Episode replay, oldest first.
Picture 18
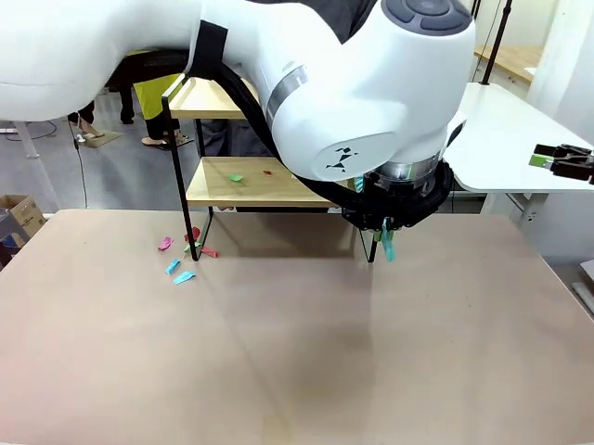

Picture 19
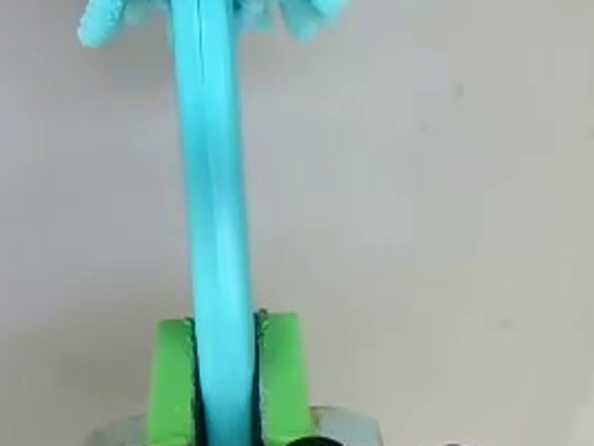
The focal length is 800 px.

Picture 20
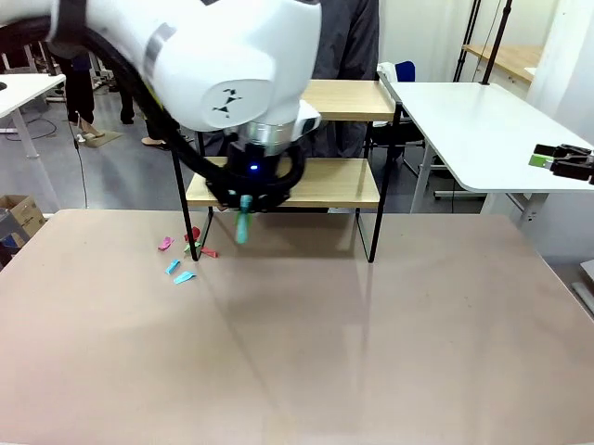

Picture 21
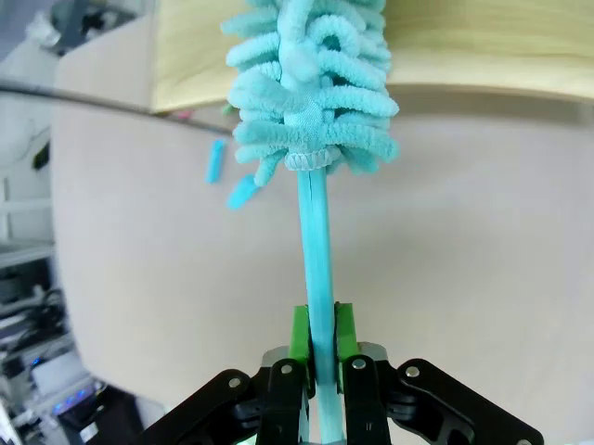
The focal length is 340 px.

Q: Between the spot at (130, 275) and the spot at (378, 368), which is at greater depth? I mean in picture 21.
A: The spot at (130, 275)
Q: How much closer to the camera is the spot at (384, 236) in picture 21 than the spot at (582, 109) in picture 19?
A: 6.2 centimeters
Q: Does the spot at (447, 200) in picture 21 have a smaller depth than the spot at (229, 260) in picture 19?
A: No
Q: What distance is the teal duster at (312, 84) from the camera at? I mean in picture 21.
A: 11.8 centimeters
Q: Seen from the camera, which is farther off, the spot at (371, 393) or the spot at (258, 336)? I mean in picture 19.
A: The spot at (371, 393)
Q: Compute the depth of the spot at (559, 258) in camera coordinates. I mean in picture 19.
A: 39.7 centimeters
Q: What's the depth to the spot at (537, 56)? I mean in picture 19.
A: 38.7 centimeters
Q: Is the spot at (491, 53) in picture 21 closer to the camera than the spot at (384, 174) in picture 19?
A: Yes
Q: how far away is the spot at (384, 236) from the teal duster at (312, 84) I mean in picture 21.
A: 23.6 centimeters
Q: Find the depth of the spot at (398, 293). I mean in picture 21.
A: 33.5 centimeters
